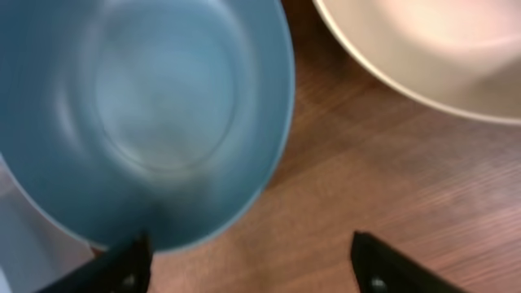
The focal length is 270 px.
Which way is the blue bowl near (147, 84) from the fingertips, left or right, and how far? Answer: left: 8.3 cm
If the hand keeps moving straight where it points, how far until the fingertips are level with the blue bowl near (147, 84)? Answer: 12.5 cm
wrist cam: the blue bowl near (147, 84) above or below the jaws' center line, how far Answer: up: 3.1 cm
